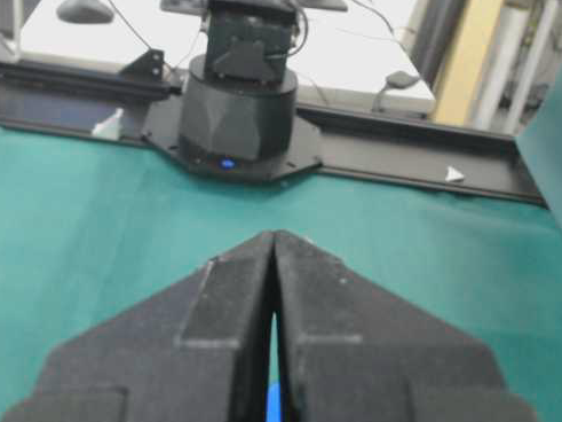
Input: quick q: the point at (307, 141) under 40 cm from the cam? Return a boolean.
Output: false
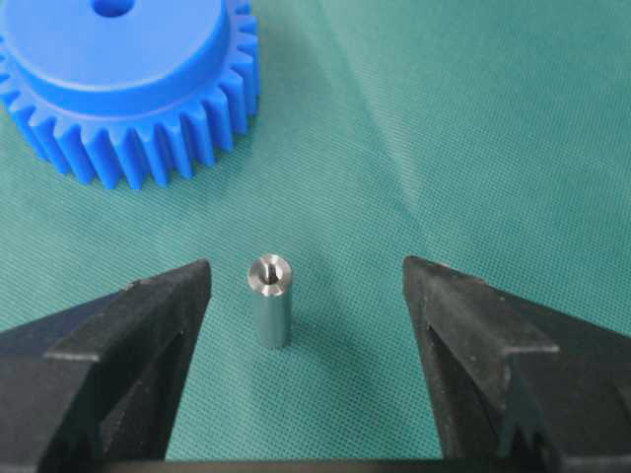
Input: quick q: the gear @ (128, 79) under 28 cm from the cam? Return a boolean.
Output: true
